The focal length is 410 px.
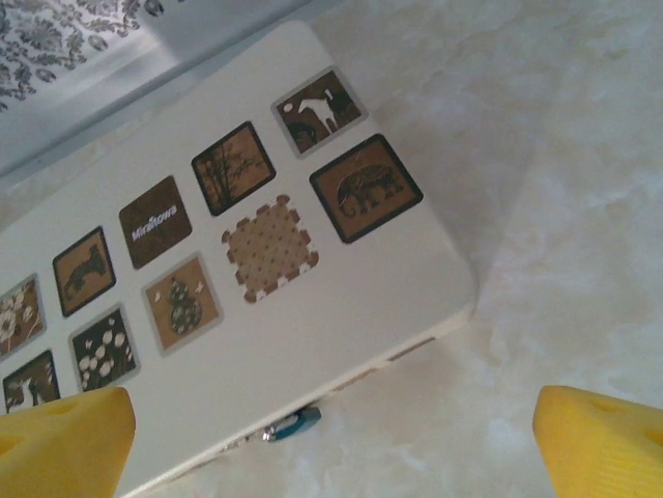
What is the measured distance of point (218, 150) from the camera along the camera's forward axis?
20.9 cm

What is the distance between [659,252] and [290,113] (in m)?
0.20

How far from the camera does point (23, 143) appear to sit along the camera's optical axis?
0.41m

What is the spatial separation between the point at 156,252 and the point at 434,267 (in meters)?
0.14

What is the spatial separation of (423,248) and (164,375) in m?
0.13

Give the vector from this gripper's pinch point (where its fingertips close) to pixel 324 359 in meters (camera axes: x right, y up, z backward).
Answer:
(-0.003, -0.008, -0.072)

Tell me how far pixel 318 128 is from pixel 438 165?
3.94 inches

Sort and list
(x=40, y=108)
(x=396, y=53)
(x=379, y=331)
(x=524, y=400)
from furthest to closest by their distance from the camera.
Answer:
(x=40, y=108) > (x=396, y=53) > (x=524, y=400) > (x=379, y=331)

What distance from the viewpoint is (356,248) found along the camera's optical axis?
0.564ft

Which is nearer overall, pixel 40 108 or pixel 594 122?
pixel 594 122

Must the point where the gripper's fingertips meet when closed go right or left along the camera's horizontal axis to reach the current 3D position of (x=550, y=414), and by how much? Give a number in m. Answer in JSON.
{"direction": "right", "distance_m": 0.047}

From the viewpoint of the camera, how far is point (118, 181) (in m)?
0.23

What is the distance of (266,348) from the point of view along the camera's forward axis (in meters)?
0.17

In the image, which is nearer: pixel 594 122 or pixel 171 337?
pixel 171 337

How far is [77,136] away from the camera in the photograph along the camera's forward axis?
392mm

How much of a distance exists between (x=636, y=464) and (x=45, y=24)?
43.1 cm

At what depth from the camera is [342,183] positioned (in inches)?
7.14

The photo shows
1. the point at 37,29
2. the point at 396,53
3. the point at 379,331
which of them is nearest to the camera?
the point at 379,331

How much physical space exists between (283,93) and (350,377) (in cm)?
14.0

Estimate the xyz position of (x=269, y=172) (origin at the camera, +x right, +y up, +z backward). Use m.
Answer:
(-0.030, 0.039, -0.195)

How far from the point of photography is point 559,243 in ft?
0.74

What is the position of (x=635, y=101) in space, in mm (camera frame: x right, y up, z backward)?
(174, 87, -231)

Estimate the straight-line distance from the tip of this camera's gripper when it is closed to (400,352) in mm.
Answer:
76

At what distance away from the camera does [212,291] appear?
0.19 m

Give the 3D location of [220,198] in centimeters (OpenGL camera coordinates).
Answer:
(-5.5, 2.7, -20.1)

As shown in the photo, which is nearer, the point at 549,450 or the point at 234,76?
the point at 549,450

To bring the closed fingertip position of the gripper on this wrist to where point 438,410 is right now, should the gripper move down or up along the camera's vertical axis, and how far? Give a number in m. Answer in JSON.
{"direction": "down", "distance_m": 0.051}
